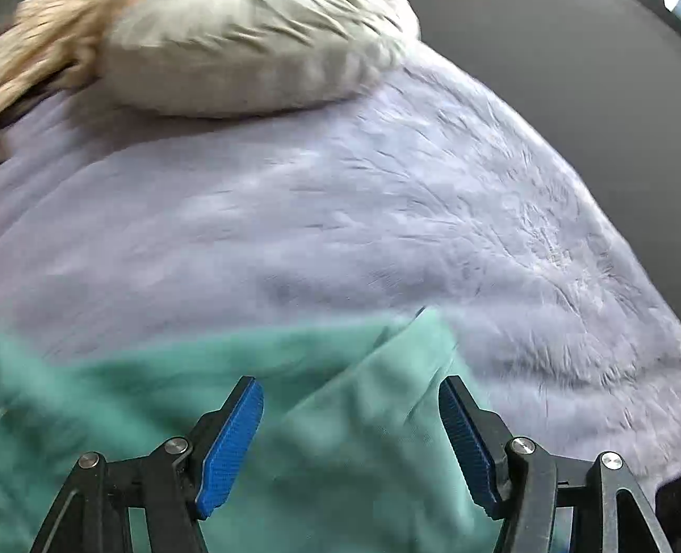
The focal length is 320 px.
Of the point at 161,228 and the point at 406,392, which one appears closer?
the point at 406,392

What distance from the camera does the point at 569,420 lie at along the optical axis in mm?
166

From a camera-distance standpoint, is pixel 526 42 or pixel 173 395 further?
pixel 526 42

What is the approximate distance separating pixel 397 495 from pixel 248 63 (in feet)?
0.995

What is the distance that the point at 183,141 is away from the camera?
0.789 ft

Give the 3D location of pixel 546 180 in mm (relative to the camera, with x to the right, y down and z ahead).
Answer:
(209, -101, 271)

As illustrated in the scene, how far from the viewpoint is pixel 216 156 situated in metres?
0.235

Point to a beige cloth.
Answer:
(34, 28)

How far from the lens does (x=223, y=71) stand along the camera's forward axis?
0.208 m

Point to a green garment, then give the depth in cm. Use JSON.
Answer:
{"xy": [85, 411], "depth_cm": 11.9}

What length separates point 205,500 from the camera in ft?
0.193

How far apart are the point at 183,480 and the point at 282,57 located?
10.65 inches

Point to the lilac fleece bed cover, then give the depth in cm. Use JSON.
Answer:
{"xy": [295, 201], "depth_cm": 22.1}

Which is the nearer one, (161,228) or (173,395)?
(173,395)

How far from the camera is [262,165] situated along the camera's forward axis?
0.234 m

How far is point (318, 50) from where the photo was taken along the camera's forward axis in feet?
0.713

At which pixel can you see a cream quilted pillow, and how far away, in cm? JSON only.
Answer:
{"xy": [254, 33], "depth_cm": 19.5}

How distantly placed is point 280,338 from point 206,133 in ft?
0.651

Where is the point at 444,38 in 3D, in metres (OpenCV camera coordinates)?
(0.329, -0.784, 0.800)

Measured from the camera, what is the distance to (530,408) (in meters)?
0.168

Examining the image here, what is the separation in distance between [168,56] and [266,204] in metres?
0.165
